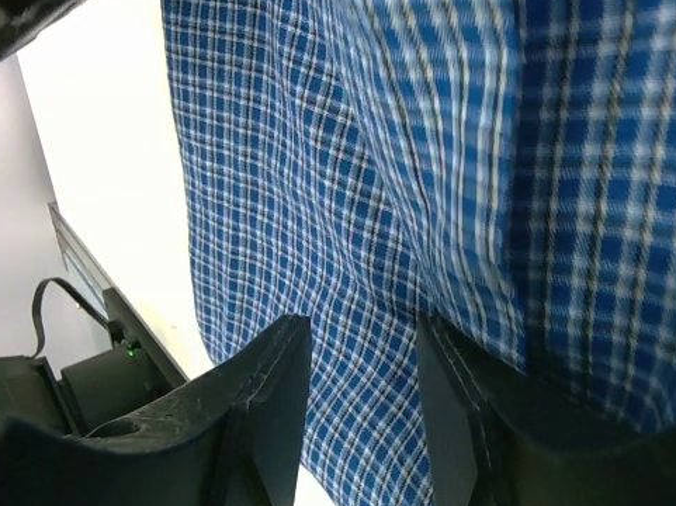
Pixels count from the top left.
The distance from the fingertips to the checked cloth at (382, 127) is 54 millimeters.
